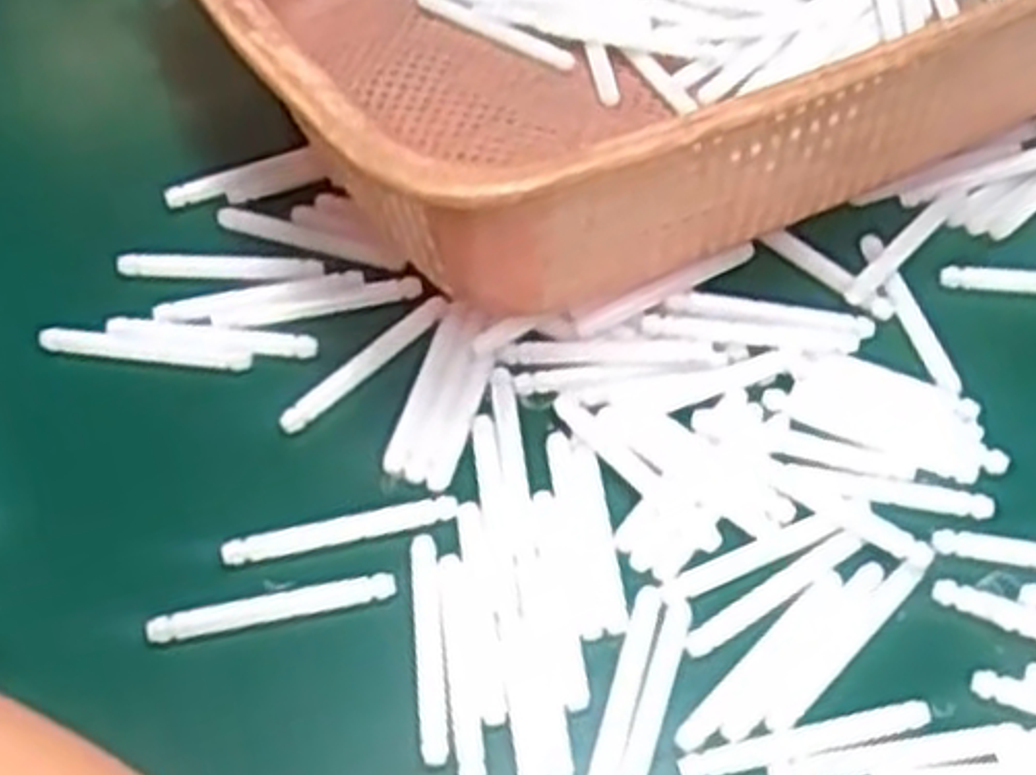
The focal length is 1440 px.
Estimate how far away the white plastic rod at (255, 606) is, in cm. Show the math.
Endpoints: (144, 635), (396, 584)
Physical span ≈ 6.1 cm
Span in pixels = √((396 - 144)² + (635 - 584)²) = 257 px
Distance = focal length × physical span / span in pixels = 1440 × 6.1 / 257 = 34.2 cm
